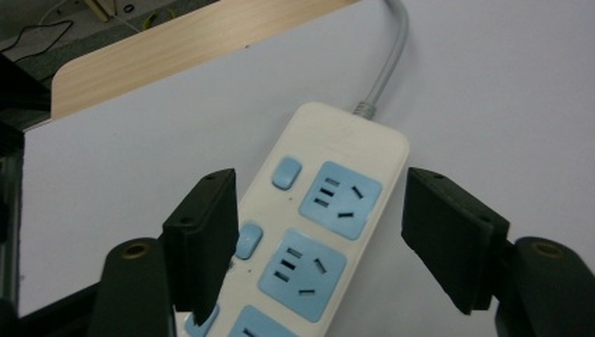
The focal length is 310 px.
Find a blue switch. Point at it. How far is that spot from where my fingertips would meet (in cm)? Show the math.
Where the fingertips would meet: pixel (323, 189), depth ≈ 11.4 cm
Blue switch: pixel (288, 170), depth ≈ 16.8 cm
Ahead = object depth - fingertip depth = 16.8 - 11.4 = 5.4 cm
Right of the fingertips ≈ -1.5 cm
Down from the fingertips ≈ -0.7 cm
Total distance = sqrt(ahead^2 + right^2 + down^2) = sqrt(5.4^2 + (-1.5)^2 + (-0.7)^2) = 5.6 cm
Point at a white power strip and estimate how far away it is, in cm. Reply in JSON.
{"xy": [313, 204], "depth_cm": 16.0}
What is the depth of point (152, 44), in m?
0.309
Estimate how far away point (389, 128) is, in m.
0.172
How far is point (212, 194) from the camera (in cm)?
8.4
